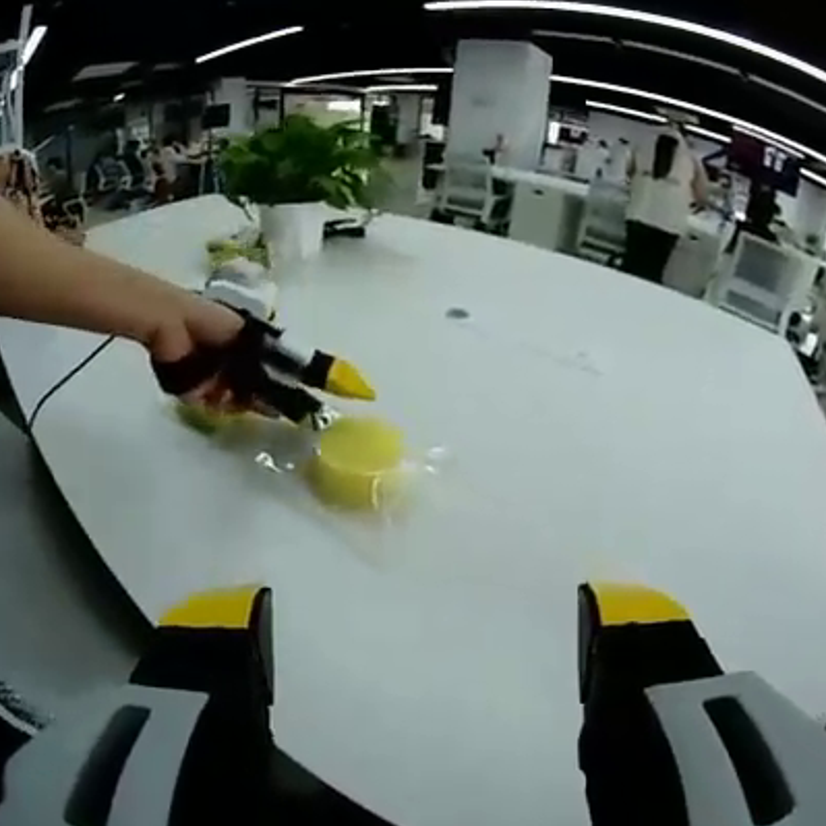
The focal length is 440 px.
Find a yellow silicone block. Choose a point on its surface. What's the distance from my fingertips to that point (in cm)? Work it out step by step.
Where the fingertips would meet: at (459, 577), depth ≈ 12.8 cm
Yellow silicone block: at (352, 468), depth ≈ 34.3 cm
Ahead = object depth - fingertip depth = 34.3 - 12.8 = 21.5 cm
Right of the fingertips ≈ -6.7 cm
Down from the fingertips ≈ 0.1 cm
Distance = √(ahead² + right² + down²) = √(21.5² + (-6.7)² + 0.1²) = 22.5 cm
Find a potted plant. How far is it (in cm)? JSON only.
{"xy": [292, 168], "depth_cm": 73.5}
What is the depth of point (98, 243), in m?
1.106
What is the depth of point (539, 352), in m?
0.614
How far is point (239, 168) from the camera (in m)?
0.751
